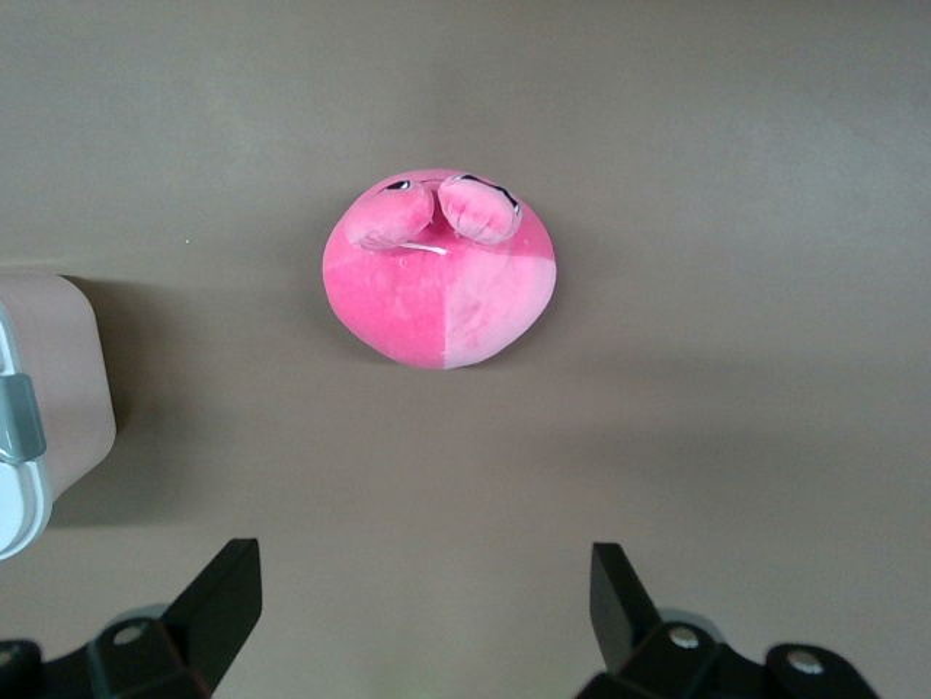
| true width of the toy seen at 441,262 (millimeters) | 163 |
